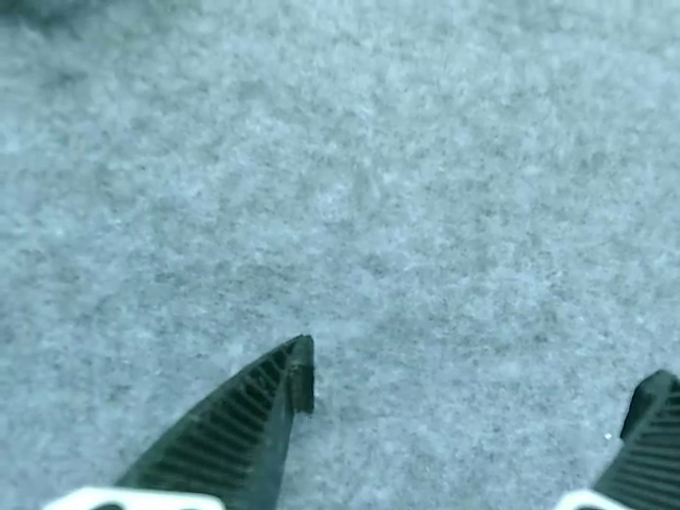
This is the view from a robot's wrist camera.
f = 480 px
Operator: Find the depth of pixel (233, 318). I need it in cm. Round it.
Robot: 12
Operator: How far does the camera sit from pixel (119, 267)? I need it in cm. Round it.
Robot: 12
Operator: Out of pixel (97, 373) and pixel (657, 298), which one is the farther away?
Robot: pixel (657, 298)
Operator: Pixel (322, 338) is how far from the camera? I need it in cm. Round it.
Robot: 13
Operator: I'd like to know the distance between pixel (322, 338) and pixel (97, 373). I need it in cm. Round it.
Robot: 6
